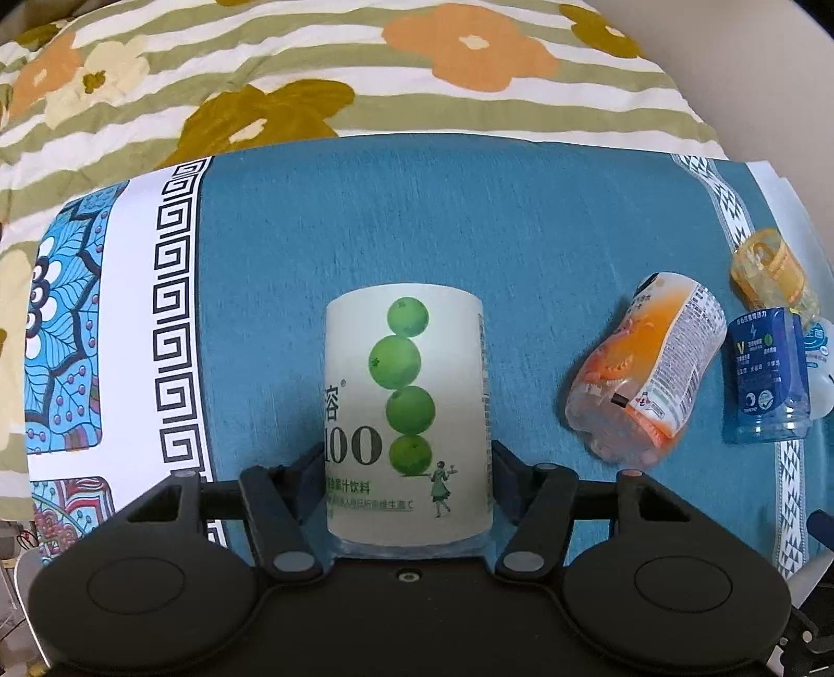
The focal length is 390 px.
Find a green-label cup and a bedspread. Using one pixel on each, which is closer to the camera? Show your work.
Green-label cup: at (406, 412), depth ≈ 11.0 cm
Bedspread: at (365, 67), depth ≈ 44.3 cm
Compare the depths: 11.0 < 44.3
Closer to the camera: green-label cup
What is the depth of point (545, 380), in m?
0.19
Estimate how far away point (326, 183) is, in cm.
19.6
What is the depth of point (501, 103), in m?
0.46
